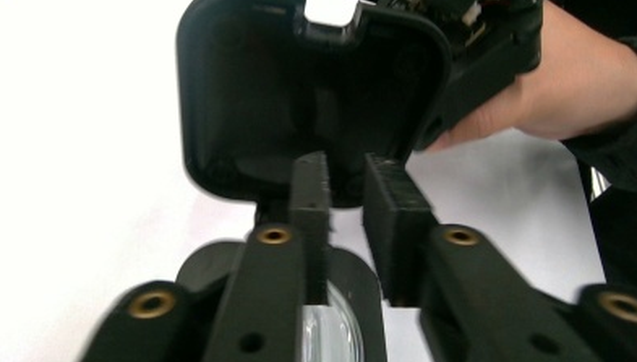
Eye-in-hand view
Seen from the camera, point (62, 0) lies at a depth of twenty-eight centimetres.
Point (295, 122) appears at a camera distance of eleven centimetres.
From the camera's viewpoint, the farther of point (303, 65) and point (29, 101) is point (29, 101).
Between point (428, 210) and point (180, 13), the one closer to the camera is point (428, 210).
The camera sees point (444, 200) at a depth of twenty-six centimetres.
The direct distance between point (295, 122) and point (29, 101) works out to twenty-three centimetres.
